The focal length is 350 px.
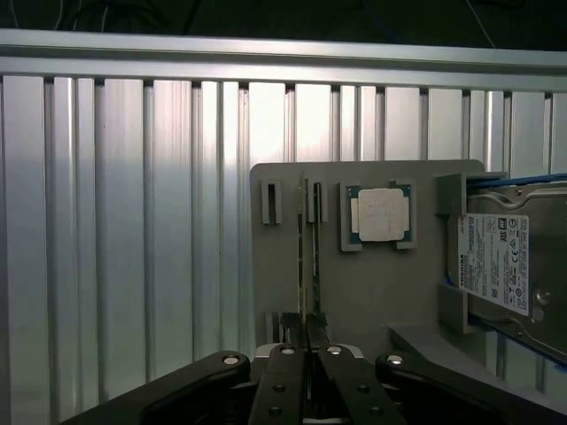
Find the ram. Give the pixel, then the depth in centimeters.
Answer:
[317, 257], 28.2 centimeters

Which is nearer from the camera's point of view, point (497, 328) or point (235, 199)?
point (497, 328)

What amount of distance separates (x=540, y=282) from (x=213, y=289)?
0.761ft

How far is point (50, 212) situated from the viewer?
28.7 centimetres

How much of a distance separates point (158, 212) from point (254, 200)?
0.270 feet

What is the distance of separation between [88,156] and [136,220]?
66 mm

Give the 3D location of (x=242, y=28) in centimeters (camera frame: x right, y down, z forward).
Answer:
(-13.0, -60.7, 111.6)

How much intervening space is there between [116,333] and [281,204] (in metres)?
0.177

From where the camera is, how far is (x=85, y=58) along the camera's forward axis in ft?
0.938

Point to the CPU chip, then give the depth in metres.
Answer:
(383, 215), 0.285 metres

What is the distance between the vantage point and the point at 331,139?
0.304 meters

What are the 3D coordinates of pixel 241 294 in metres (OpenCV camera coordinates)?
(-0.035, 0.067, 0.300)

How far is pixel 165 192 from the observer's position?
29.3 cm

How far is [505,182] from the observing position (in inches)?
9.28

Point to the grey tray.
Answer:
[372,302]

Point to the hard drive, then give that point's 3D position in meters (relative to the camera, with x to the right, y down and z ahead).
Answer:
(500,266), at (0.146, 0.034, 0.232)

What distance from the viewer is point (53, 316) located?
0.944 ft

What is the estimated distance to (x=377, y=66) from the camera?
1.004 ft

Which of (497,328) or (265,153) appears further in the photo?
(265,153)

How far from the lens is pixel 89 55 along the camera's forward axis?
0.286 m

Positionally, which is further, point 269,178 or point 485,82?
point 485,82
